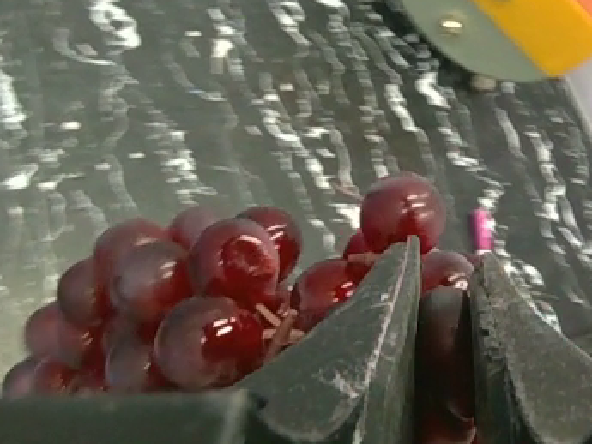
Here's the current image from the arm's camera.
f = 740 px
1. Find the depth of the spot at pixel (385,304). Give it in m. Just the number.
0.105
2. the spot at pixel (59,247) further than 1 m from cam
no
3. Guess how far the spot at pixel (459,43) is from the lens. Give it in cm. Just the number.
73.1
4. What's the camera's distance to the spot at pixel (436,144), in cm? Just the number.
73.6
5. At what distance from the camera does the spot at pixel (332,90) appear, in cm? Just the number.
69.2
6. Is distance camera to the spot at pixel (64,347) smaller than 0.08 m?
no
